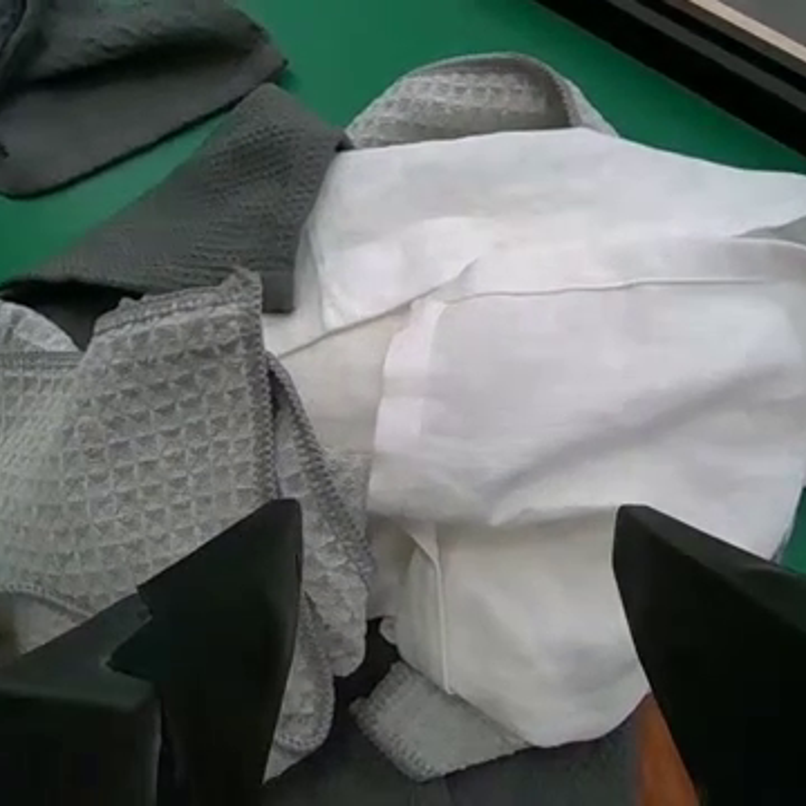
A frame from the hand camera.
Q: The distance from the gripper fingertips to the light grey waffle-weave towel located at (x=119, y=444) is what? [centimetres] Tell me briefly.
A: I estimate 11.9 cm.
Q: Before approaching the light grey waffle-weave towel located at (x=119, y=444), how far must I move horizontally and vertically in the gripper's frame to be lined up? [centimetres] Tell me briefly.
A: Move 8.4 cm left and 2.0 cm down.
